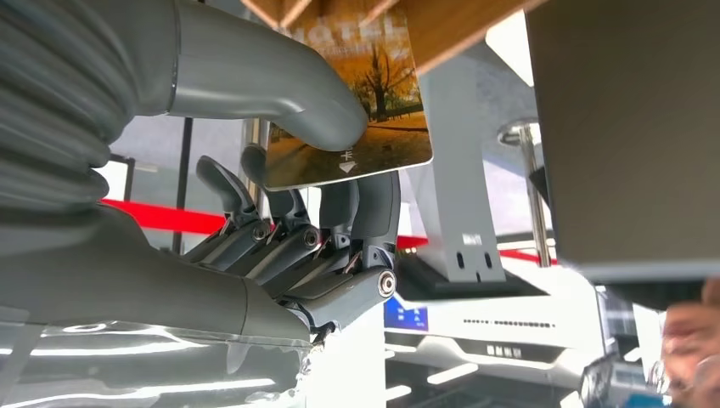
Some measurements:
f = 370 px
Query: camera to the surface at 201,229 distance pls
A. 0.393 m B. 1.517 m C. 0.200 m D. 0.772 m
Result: D
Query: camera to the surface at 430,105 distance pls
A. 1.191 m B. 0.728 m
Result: A
